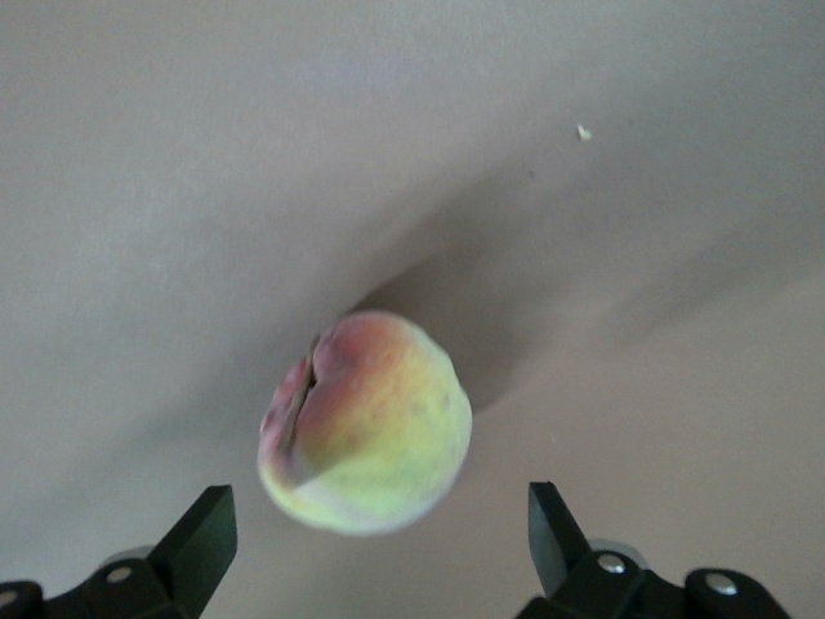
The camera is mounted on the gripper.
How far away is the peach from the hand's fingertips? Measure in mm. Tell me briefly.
approx 25 millimeters
